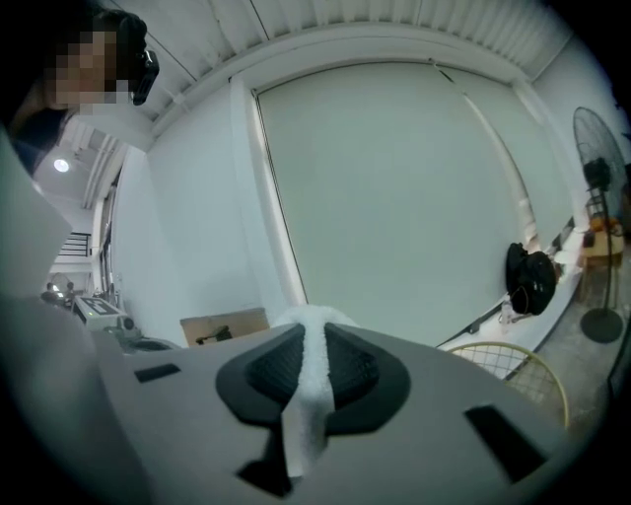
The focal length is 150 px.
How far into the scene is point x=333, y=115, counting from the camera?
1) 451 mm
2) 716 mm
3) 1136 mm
2) 716 mm

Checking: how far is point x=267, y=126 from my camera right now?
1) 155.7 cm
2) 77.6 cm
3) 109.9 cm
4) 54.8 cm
2) 77.6 cm

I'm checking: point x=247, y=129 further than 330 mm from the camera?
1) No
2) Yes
2) Yes

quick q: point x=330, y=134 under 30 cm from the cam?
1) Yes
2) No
2) No

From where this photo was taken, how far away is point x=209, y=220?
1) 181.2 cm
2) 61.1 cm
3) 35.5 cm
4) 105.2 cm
2) 61.1 cm

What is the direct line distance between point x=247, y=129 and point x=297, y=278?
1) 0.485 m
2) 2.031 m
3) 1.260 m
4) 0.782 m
4) 0.782 m

